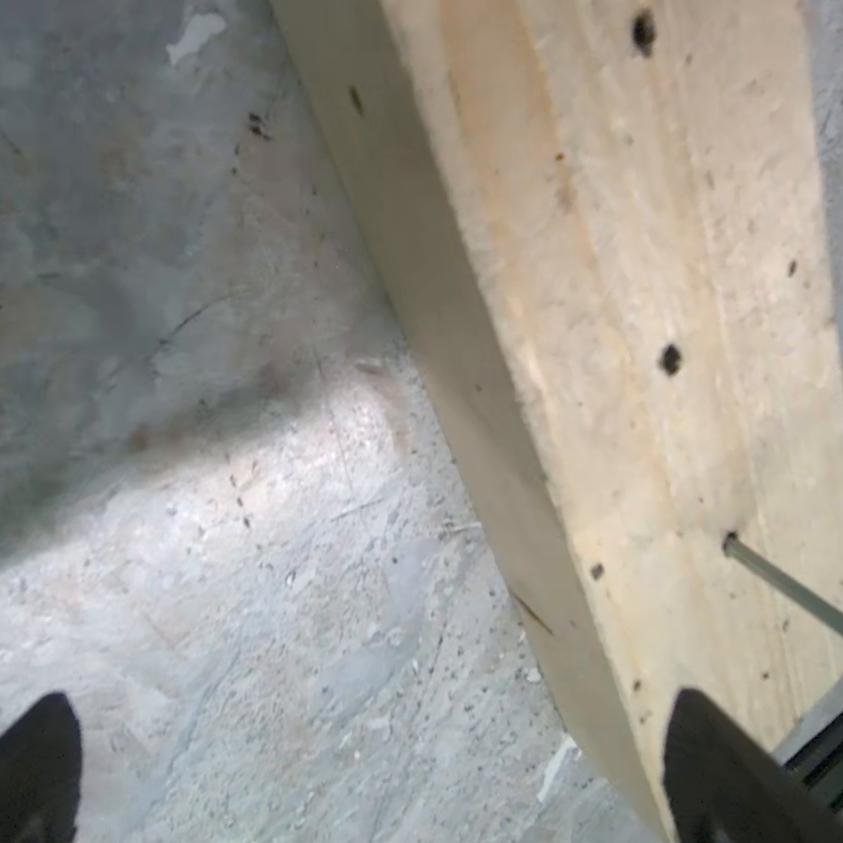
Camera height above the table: 4.8 in
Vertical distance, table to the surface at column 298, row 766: 0.0 in
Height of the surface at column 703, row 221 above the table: 1.6 in
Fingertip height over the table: 1.9 in
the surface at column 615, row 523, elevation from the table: 1.5 in
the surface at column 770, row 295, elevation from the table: 1.6 in
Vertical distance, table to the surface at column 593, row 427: 1.5 in
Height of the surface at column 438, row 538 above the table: 0.0 in
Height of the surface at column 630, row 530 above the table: 1.5 in
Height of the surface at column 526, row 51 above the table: 1.5 in
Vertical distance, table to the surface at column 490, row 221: 1.5 in
